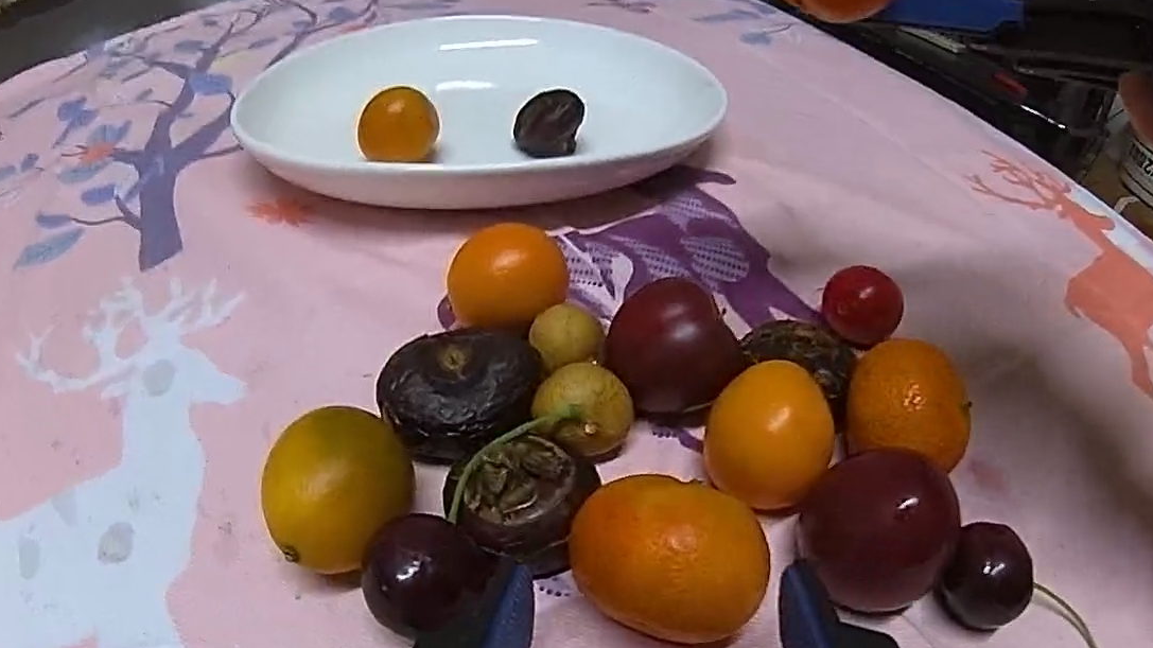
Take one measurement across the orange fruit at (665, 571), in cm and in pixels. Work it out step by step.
Real span ≈ 3.3 cm
Opposite edges: (653, 637), (684, 481)
Span in pixels = √((684 − 653)² + (637 − 481)²) = 159 px
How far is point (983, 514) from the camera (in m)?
0.183
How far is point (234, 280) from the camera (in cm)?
20.7
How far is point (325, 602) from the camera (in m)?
0.137
